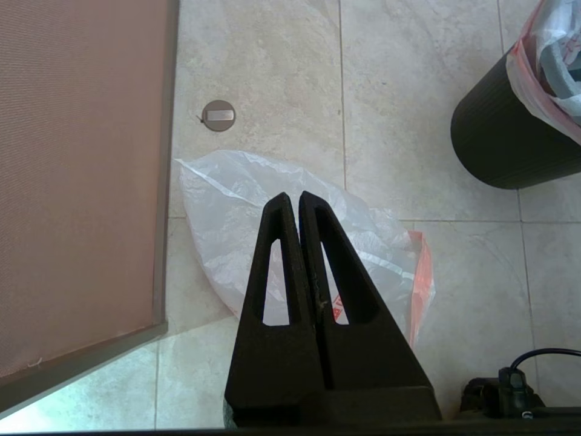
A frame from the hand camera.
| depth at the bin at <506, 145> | 23.1 inches |
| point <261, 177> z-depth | 21.6 inches |
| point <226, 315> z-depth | 24.6 inches |
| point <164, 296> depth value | 23.8 inches |
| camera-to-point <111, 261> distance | 16.6 inches |
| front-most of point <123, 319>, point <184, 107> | Point <123, 319> |
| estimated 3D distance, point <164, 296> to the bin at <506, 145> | 21.8 inches |
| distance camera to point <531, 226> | 28.1 inches |
